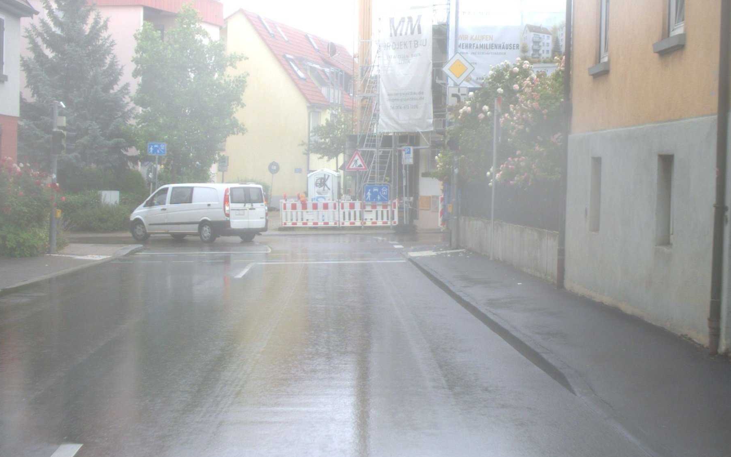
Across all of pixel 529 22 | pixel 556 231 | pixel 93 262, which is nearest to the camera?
pixel 556 231

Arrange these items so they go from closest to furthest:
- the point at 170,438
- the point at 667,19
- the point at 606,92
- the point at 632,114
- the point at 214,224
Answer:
the point at 170,438 < the point at 667,19 < the point at 632,114 < the point at 606,92 < the point at 214,224

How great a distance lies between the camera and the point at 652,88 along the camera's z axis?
15153 millimetres

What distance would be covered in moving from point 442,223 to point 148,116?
1273 cm

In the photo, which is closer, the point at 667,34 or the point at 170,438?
the point at 170,438

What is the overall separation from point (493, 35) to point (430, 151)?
519 centimetres

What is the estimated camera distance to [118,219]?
5241 centimetres

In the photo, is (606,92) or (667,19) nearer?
(667,19)

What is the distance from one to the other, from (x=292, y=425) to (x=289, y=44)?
229ft

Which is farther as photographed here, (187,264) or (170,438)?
(187,264)

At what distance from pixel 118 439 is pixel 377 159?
139 feet

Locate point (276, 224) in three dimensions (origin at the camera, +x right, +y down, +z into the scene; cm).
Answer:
(-277, -12, 4386)

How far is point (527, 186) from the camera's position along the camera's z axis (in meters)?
24.7

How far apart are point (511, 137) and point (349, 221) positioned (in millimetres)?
23853

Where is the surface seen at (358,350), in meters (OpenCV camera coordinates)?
(-0.26, 4.40, 51.03)

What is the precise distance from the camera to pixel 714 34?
12.7 m

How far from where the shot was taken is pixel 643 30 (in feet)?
51.3

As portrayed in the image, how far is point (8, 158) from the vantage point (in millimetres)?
36745

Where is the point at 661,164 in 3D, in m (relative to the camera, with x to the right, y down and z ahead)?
(3.07, -0.66, 14.50)

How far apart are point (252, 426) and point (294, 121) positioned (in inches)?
2677

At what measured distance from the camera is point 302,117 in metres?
76.7

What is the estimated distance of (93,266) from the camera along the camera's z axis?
28.9 m

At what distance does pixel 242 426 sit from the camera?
930 centimetres
